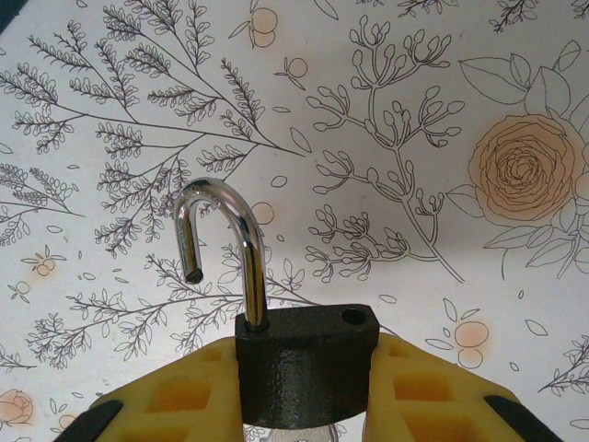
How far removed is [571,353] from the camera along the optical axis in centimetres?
13.8

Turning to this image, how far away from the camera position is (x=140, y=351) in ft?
0.497

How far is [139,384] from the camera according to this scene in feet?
0.226

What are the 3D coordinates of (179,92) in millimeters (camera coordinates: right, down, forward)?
(-44, -48, 134)

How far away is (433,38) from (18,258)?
0.607 feet

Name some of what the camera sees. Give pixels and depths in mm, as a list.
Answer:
- padlock (308,364): 79 mm
- silvery shackle (251,244): 81 mm

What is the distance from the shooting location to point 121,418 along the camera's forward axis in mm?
59

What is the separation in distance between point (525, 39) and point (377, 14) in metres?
0.051

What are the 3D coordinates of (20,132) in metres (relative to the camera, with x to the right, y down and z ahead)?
(-0.110, -0.035, 0.141)

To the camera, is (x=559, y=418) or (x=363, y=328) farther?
(x=559, y=418)

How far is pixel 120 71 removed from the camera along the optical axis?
0.135m

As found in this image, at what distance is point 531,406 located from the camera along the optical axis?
0.142m

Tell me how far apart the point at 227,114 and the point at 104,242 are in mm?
72

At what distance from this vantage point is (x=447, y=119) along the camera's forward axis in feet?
0.421

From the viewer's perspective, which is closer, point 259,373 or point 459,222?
point 259,373

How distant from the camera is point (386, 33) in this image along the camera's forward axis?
0.126m

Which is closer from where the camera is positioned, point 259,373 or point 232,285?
point 259,373

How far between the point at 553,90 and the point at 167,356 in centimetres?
18.0
